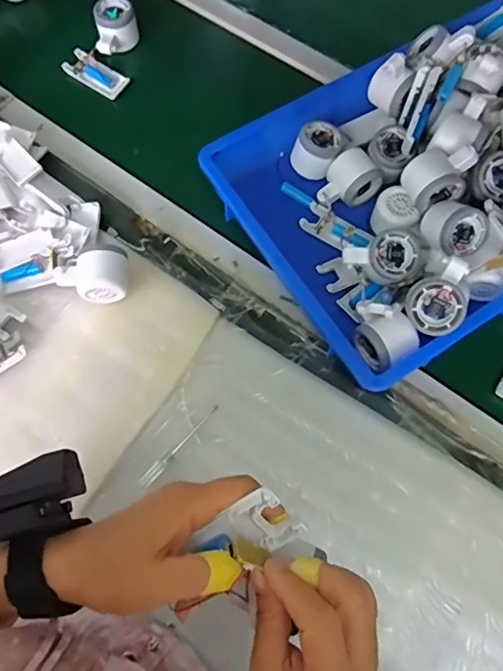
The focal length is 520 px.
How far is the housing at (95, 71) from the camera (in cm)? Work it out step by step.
Edges: (63, 62), (119, 95)
Physical size ≈ 9.7 cm
Size in the image = √((119 − 63)² + (95 − 62)²) = 65 px
Distance from the camera = focal length × physical size ÷ size in the image = 520 × 9.7 ÷ 65 = 77.6 cm
